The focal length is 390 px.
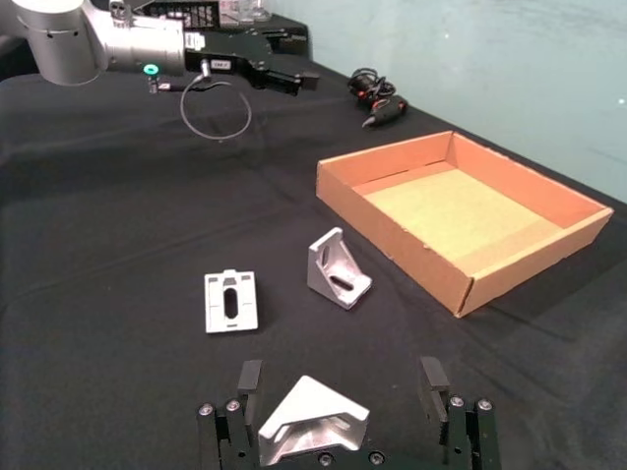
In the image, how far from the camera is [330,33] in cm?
125.4

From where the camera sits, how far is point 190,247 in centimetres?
33.8

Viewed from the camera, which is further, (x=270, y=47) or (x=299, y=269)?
(x=270, y=47)

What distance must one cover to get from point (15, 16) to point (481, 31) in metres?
0.823

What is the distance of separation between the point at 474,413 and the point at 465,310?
0.564 ft

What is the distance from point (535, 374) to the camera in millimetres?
258

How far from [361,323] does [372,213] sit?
103 millimetres

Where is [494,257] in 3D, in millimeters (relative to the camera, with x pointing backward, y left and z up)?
(-357, -167, -21)

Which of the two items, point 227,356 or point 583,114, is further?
point 583,114

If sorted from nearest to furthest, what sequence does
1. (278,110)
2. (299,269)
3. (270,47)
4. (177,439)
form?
(177,439) → (299,269) → (270,47) → (278,110)

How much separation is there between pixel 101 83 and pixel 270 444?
0.686 m

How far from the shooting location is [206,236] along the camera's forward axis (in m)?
0.351

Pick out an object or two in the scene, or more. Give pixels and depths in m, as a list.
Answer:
- box (461, 210): 0.417 m

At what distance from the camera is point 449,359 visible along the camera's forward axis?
26.3 centimetres

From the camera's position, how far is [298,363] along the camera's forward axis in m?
0.253

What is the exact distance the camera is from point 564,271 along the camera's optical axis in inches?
13.66

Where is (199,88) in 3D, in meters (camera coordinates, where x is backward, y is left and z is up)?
(-0.456, 0.135, 0.174)

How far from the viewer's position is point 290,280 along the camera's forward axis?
31.3cm
